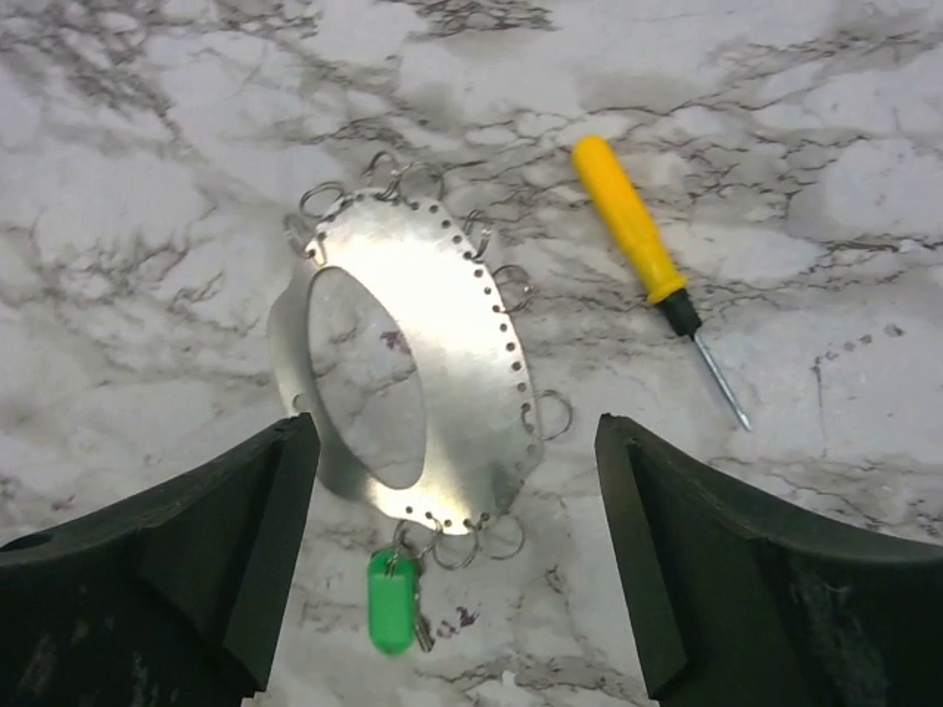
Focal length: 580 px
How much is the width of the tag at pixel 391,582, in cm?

2.2 cm

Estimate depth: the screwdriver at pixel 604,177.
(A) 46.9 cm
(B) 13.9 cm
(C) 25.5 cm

C

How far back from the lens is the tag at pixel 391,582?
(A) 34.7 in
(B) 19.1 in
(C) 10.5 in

C

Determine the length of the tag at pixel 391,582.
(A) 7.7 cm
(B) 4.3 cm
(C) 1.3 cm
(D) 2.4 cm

B

